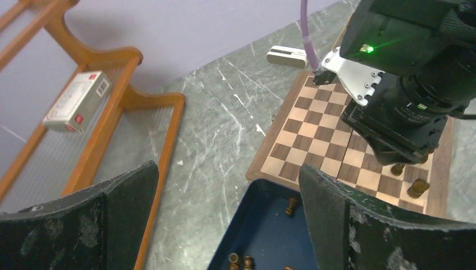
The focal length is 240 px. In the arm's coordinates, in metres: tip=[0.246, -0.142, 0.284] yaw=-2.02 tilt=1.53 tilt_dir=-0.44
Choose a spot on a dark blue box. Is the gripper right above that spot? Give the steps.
Dark blue box: pixel (266, 235)
Where the gripper would land: (270, 256)
Error right in the picture ≈ -0.004 m
Error up in the picture ≈ 0.029 m
Picture right, in the arm's axes = (cos(yaw), sin(yaw)) = (cos(-2.02), sin(-2.02)) = (-0.434, -0.901)
Picture up, in the arm's axes = (-sin(yaw), cos(yaw)) = (0.901, -0.434)
Move = error right × picture right + error up × picture up = -0.004 × (-0.434, -0.901) + 0.029 × (0.901, -0.434) = (0.028, -0.009) m
New position = tip + move = (0.246, -0.142) + (0.028, -0.009) = (0.274, -0.151) m
Distance to move = √(0.028² + (-0.009)²) = 0.029 m
Lined up (within 0.02 m)? 0.029 ≥ 0.02, so no
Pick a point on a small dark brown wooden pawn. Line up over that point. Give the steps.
Small dark brown wooden pawn: pixel (293, 202)
Where the gripper would land: (270, 256)
Error right in the picture ≈ 0.044 m
Error up in the picture ≈ 0.075 m
Picture right, in the arm's axes = (cos(yaw), sin(yaw)) = (cos(-2.02), sin(-2.02)) = (-0.434, -0.901)
Picture up, in the arm's axes = (-sin(yaw), cos(yaw)) = (0.901, -0.434)
Move = error right × picture right + error up × picture up = 0.044 × (-0.434, -0.901) + 0.075 × (0.901, -0.434) = (0.048, -0.072) m
New position = tip + move = (0.246, -0.142) + (0.048, -0.072) = (0.294, -0.214) m
Distance to move = √(0.048² + (-0.072)²) = 0.087 m
Lined up to begin with (within 0.02 m)? 0.087 ≥ 0.02, so no
